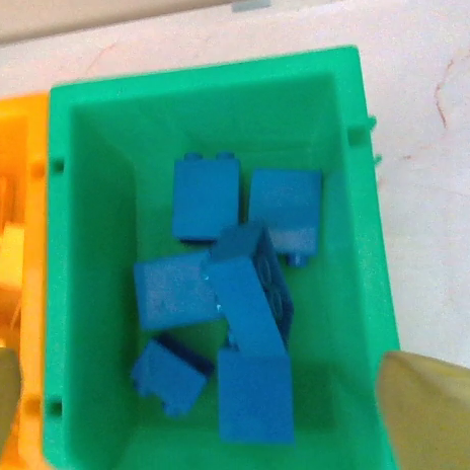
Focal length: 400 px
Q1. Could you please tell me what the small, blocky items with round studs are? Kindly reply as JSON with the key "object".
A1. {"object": "toy building bricks"}

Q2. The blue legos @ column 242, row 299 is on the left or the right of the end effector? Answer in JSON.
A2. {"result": "right"}

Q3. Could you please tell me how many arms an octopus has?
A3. An octopus has eight arms.

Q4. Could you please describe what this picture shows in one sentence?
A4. A green plastic bin holding several blue toy bricks sits on a pale surface beside an orange bin, with the tips of a gripper visible at the left and right edges.

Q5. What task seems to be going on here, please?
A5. It looks like toy bricks are being sorted into bins by colour.

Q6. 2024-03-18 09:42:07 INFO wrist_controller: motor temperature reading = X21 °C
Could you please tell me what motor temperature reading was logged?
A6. X21 °C

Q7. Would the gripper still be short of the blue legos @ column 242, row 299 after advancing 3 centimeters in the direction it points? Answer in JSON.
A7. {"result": true}

